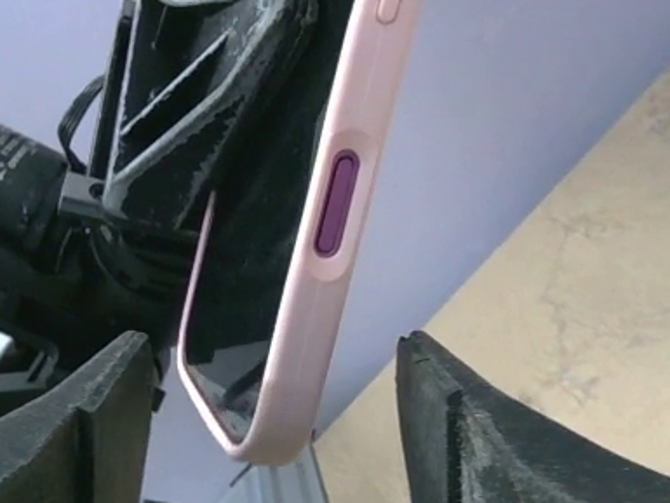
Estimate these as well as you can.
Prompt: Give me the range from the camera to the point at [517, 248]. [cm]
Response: 63.2 cm

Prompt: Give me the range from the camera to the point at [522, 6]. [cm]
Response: 64.1 cm

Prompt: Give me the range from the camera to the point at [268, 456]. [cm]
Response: 13.6 cm

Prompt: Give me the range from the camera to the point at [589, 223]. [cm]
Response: 57.4 cm

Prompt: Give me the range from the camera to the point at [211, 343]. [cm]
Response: 16.8 cm

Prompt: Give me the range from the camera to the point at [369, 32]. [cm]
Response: 12.5 cm

